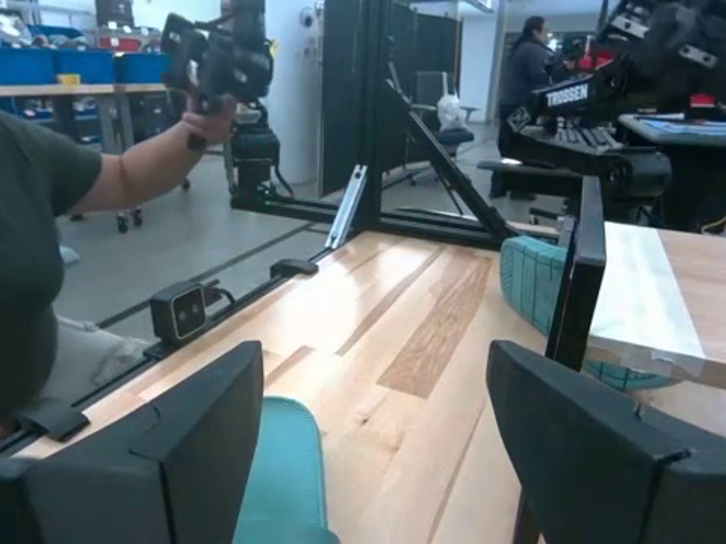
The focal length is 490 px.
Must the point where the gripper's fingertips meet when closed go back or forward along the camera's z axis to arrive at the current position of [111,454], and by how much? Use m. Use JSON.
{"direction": "back", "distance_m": 0.053}

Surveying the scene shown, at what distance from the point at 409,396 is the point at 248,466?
324 millimetres

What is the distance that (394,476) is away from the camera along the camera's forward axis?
0.32 meters

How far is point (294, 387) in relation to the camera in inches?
16.05

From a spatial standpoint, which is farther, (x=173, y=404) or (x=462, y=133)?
(x=462, y=133)

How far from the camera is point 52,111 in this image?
3060mm

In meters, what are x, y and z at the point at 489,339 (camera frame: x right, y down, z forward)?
(0.125, 0.067, 0.497)

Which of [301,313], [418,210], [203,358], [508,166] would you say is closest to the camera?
[203,358]

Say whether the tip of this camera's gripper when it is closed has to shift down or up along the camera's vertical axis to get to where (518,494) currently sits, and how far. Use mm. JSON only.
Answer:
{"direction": "down", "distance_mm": 122}

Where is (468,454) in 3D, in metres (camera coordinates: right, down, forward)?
(0.072, 0.127, 0.345)

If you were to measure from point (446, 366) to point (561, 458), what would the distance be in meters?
0.38

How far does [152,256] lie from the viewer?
9.675 ft

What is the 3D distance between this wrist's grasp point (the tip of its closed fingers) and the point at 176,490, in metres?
0.06

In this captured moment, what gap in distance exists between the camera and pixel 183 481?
0.06 metres

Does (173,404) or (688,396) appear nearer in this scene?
(173,404)

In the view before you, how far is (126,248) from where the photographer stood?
3.05 m

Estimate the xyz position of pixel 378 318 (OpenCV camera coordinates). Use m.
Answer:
(0.016, 0.050, 0.530)

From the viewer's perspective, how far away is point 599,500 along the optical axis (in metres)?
0.07

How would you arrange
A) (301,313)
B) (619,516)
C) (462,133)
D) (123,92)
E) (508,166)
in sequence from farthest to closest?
(462,133) → (123,92) → (508,166) → (301,313) → (619,516)

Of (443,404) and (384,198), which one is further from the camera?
(384,198)

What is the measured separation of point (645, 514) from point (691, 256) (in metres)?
0.30

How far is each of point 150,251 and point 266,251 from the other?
2.445 ft

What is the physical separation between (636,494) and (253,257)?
3.00 m

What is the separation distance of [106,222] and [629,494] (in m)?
4.01

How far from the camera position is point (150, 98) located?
3.28 meters

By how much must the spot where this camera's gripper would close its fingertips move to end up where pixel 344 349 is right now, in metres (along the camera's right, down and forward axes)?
(-0.022, 0.055, 0.357)

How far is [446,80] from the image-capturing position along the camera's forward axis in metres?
5.14
